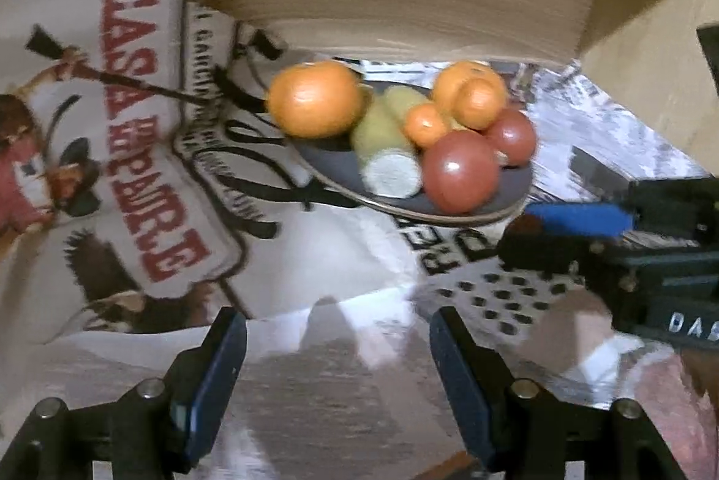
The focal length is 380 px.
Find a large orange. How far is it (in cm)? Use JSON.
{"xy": [313, 100], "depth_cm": 22.0}
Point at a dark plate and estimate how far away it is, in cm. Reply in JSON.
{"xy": [330, 159], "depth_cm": 24.6}
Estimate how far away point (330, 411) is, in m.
0.14
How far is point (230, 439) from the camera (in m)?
0.12
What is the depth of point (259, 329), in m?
0.17
